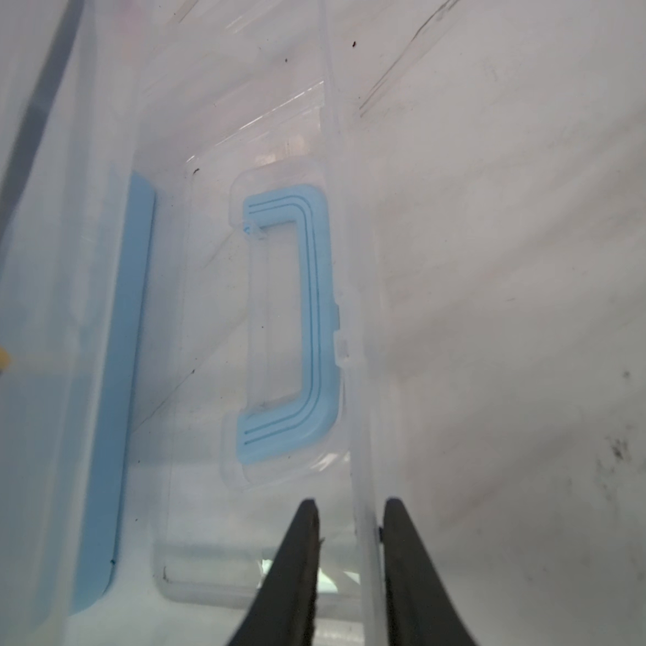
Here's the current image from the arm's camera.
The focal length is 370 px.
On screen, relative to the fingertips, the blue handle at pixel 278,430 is higher.
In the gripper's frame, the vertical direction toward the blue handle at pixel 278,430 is down.
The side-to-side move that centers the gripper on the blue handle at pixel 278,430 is 1.2 inches to the left.
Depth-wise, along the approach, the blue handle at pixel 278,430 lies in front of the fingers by 2.7 inches.
